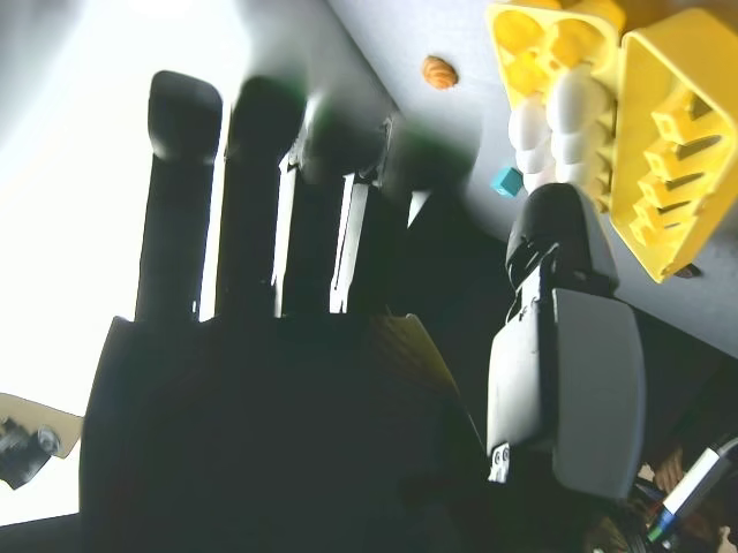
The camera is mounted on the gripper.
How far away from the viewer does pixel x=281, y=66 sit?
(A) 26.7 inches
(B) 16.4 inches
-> (B)
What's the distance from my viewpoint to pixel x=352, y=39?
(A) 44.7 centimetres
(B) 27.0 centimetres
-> (A)
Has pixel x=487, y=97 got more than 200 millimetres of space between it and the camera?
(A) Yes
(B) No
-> (A)
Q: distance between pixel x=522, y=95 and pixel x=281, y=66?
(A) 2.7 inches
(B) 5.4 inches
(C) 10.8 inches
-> (C)
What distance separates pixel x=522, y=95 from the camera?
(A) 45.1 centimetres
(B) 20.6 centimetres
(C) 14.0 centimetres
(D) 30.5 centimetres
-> (D)
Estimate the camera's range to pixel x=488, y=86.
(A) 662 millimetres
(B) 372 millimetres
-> (B)
